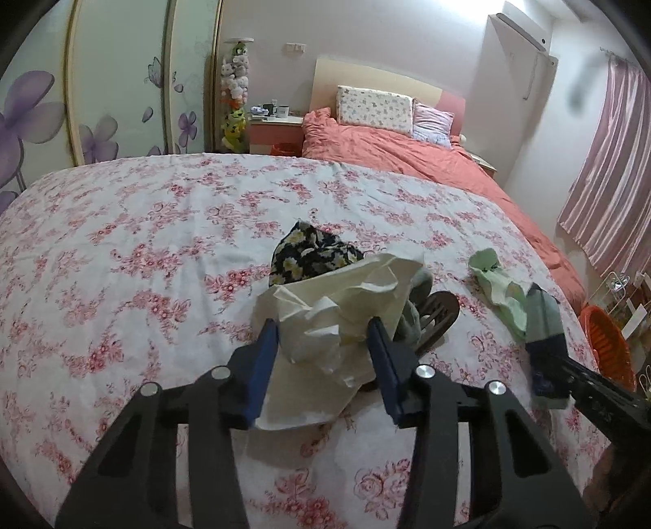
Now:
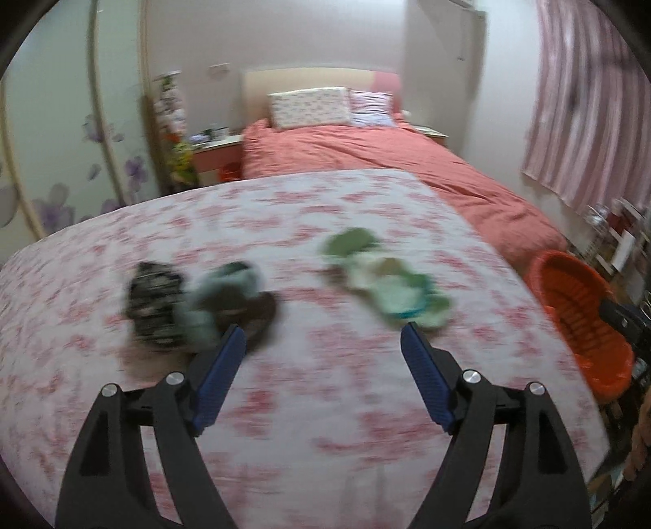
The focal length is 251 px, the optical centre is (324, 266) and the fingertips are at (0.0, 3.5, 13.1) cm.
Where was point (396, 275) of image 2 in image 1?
[515, 298]
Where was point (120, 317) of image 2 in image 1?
[235, 282]
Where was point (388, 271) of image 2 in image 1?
[510, 294]
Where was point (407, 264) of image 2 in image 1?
[522, 291]
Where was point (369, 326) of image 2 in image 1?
[506, 338]
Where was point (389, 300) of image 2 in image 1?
[516, 319]
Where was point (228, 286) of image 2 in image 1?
[426, 280]
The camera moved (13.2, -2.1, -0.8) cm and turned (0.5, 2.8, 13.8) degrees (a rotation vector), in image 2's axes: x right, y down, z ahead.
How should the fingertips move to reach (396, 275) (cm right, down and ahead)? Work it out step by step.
Match in image 1: (515, 298)
Lens distortion: too large to triangulate
Estimated depth ≈ 22.6 cm
Right of the camera = (x - centre x) × depth / focal length = (396 - 324) × 22.6 / 251 = 6.5 cm
Down from the camera = (y - centre y) × depth / focal length = (275 - 266) × 22.6 / 251 = 0.8 cm
From the fingertips = (right, down, depth) - fingertips = (6.5, 0.8, 22.6) - (0.0, 3.5, 13.1) = (6.5, -2.7, 9.5) cm
Would closing now pinch that exact spot? no
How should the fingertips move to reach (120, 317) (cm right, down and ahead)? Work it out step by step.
Match in image 1: (235, 282)
Lens distortion: too large to triangulate
Estimated depth ≈ 18.4 cm
Right of the camera ≈ -20.4 cm
Down from the camera ≈ 5.1 cm
From the fingertips = (right, down, depth) - fingertips = (-20.4, 5.1, 18.4) - (0.0, 3.5, 13.1) = (-20.4, 1.6, 5.3) cm
Would closing now pinch that exact spot? no
